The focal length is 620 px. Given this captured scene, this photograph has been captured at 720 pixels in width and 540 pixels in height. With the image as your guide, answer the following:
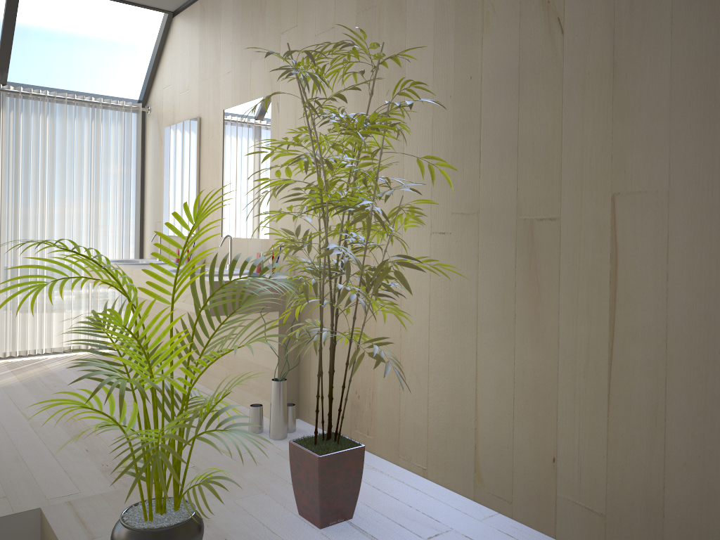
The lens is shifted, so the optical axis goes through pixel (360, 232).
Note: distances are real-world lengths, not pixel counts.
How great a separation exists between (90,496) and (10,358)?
2.98 m

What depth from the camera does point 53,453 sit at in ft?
9.29

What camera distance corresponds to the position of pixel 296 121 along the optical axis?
348cm

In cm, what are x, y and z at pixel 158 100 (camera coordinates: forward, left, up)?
(522, 169, 110)

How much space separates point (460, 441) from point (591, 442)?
595 mm

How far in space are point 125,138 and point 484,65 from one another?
12.6ft

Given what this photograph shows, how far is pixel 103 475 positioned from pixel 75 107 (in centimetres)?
341

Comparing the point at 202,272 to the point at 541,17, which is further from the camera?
the point at 541,17

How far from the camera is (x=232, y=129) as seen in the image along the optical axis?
4121 mm

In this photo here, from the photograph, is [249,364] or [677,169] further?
[249,364]

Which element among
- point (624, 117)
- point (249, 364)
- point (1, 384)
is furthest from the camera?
point (1, 384)

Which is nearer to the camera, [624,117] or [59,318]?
[624,117]

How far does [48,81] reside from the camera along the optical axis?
14025 mm

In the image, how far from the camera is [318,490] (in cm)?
213

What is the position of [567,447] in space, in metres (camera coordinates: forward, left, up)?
(2.08, -0.70, -0.72)

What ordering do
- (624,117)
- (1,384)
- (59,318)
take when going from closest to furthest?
(624,117)
(1,384)
(59,318)

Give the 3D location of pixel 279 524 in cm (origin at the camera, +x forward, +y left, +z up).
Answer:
(218, 28, -103)

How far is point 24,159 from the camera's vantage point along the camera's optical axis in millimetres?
4829

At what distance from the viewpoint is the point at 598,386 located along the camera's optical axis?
6.56 ft

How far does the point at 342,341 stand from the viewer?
10.2 ft

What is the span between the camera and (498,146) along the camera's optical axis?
2.33 meters

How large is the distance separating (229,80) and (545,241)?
107 inches

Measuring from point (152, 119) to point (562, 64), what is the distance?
4058 mm
